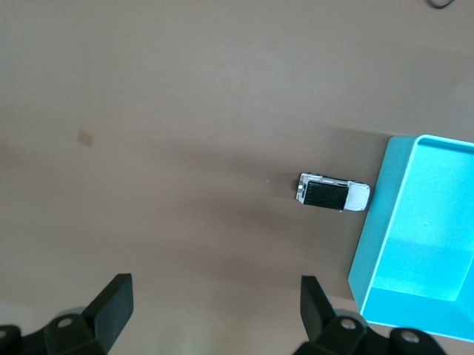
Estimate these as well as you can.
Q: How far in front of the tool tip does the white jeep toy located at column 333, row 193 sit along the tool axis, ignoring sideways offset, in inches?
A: Something like 12.4 in.
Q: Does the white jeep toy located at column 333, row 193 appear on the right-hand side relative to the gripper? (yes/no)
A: yes
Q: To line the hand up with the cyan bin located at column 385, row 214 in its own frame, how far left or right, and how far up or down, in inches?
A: The gripper should go 9.7 in to the right and 1.2 in down.
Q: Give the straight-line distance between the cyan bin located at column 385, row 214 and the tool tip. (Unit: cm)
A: It measures 38.0 cm.
